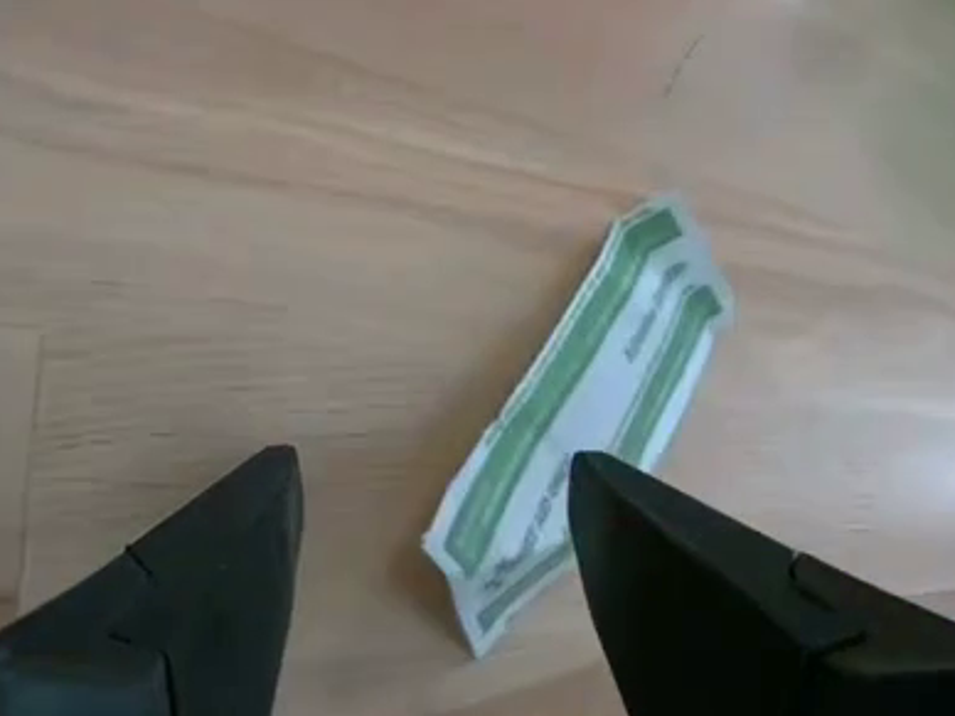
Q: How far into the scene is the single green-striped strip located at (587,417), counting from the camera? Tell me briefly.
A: 0.136 m from the camera.
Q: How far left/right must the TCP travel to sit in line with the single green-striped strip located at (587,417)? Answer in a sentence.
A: It comes to 0.027 m to the right.
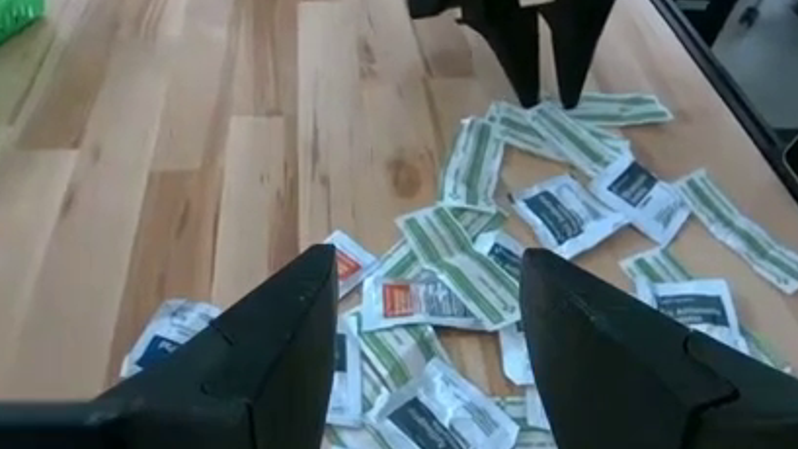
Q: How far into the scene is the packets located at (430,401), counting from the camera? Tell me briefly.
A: 0.284 m from the camera.
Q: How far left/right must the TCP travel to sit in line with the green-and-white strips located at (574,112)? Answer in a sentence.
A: It comes to 0.123 m to the right.
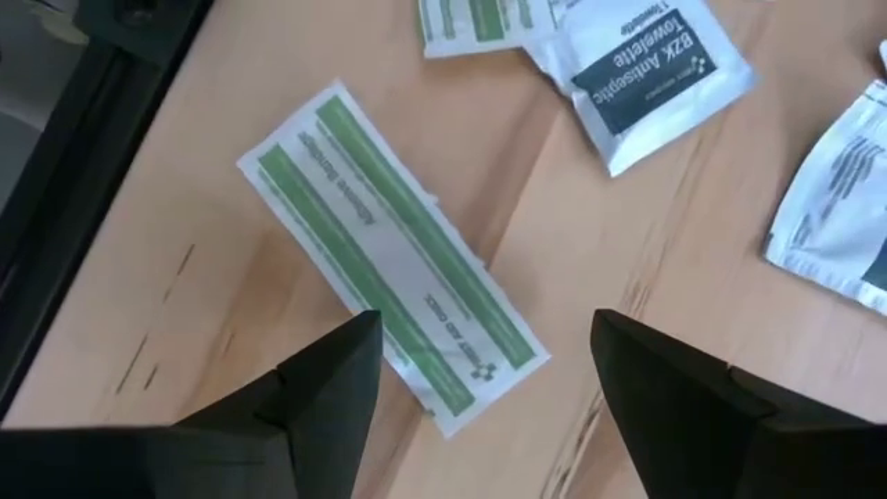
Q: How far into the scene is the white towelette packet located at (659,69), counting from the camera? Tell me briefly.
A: 0.120 m from the camera.
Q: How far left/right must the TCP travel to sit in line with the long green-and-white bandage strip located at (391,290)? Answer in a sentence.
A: It comes to 0.025 m to the left.
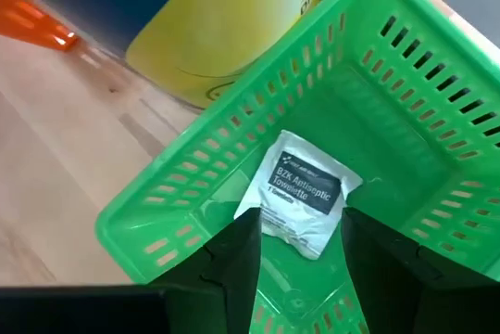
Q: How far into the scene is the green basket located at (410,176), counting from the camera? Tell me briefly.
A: 0.161 m from the camera.
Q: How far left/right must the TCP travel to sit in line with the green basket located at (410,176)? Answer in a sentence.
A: It comes to 0.062 m to the right.
